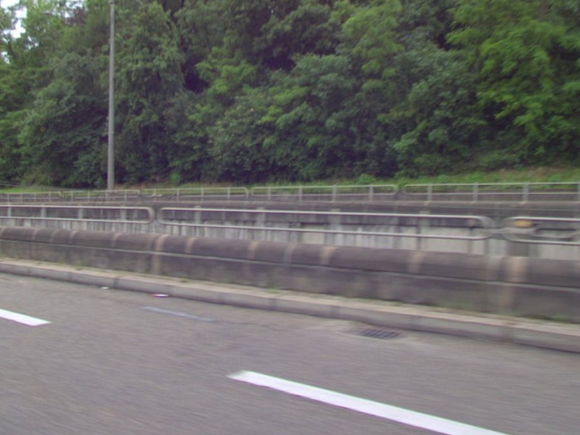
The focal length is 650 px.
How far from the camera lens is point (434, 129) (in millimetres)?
26270

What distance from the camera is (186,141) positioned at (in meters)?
35.3

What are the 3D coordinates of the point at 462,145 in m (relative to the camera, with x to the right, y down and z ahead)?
(6.87, -2.84, 26.99)

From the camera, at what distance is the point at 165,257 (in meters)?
9.81

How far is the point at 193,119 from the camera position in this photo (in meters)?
34.3

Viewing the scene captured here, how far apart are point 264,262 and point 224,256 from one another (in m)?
0.69

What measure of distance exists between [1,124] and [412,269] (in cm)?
4736

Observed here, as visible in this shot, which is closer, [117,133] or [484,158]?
[484,158]

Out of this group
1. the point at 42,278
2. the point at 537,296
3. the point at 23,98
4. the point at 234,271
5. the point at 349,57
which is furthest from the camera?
the point at 23,98

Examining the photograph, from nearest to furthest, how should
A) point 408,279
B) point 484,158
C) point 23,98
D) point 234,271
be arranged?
point 408,279 → point 234,271 → point 484,158 → point 23,98

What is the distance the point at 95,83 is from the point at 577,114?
1366 inches

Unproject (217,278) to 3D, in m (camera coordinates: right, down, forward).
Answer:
(-1.05, 0.84, 9.25)

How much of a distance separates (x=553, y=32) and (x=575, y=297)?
20.0 metres

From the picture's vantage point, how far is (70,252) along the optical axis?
1122 cm

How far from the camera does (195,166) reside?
36.4 m

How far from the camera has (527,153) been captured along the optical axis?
2590cm

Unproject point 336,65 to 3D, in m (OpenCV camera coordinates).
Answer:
(2.01, -6.59, 29.02)

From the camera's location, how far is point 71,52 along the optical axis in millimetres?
49302

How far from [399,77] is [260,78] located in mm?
8645

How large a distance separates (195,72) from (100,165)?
9.03 metres

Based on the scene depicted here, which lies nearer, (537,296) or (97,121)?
(537,296)

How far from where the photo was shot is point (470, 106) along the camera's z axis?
26.8 meters

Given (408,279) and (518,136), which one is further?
(518,136)
